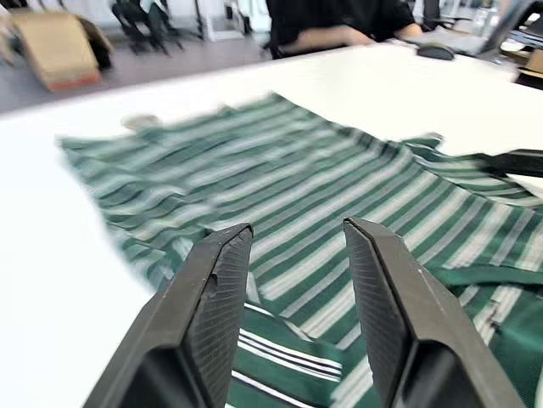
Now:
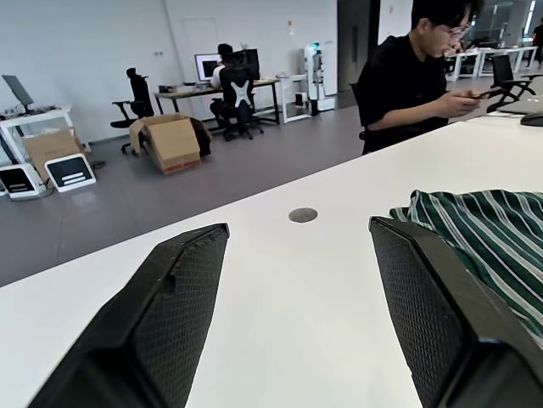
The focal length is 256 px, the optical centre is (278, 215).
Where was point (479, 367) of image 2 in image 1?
on the gripper
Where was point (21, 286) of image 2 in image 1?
out of view
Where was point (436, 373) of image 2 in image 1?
on the gripper
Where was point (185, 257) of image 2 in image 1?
on the gripper
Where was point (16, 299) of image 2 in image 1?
out of view
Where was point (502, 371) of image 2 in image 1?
on the gripper
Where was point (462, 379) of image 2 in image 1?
on the gripper
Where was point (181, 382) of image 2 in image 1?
on the gripper
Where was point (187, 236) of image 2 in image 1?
on the gripper
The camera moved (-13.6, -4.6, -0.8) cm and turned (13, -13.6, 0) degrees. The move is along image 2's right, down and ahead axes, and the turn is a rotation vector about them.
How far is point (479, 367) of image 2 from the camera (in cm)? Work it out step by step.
Same point in image 1: it moves with the camera, so can't triangulate
Depth by eye ≈ 4.6 cm
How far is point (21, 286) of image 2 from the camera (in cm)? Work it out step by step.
Same point in image 1: out of view, so can't triangulate
Depth by eye ≈ 38.3 cm
